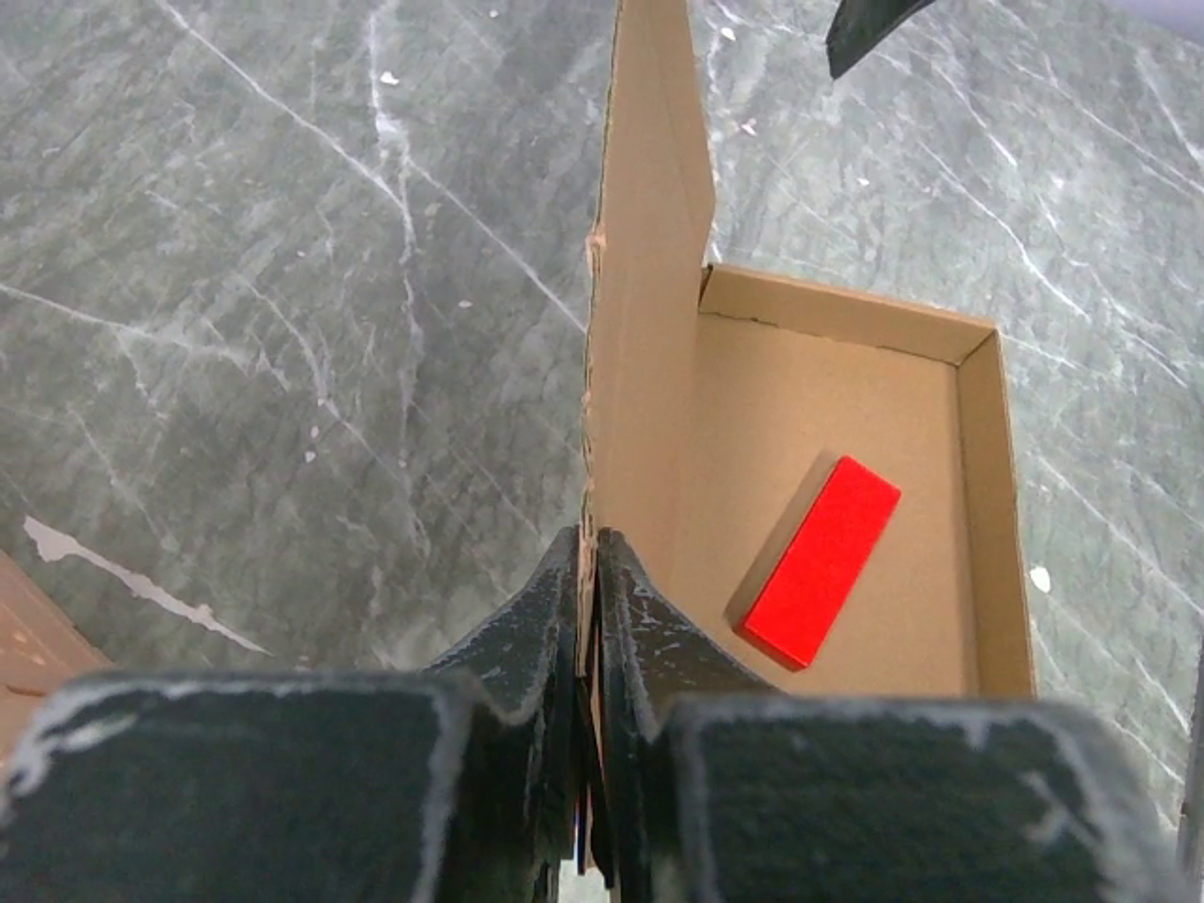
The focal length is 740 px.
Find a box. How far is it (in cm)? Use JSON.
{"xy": [734, 380], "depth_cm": 32.3}
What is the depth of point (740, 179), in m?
0.376
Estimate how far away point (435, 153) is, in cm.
35.5
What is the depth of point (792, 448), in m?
0.314
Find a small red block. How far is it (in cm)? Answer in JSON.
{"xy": [796, 610], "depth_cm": 27.3}
